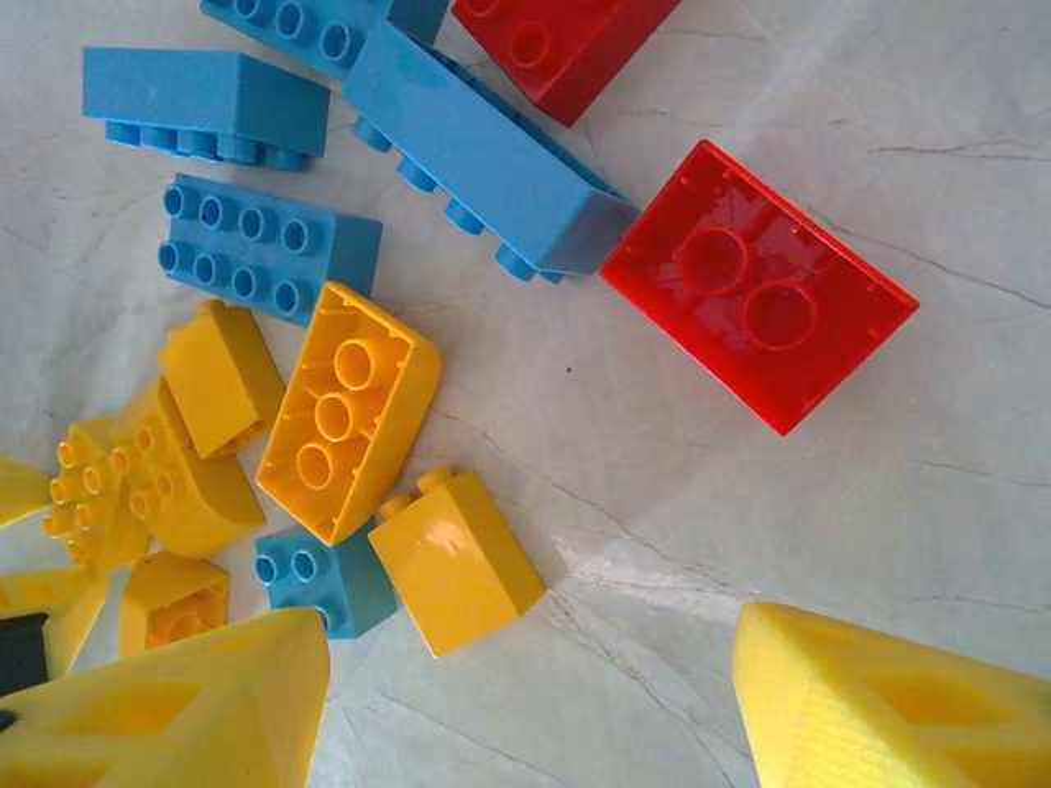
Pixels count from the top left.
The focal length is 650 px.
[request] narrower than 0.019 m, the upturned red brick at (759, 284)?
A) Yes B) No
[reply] B)
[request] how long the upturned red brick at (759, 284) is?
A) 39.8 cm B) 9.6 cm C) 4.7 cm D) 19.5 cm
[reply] C)
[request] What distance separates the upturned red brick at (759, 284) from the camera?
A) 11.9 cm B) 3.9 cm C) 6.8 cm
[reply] A)
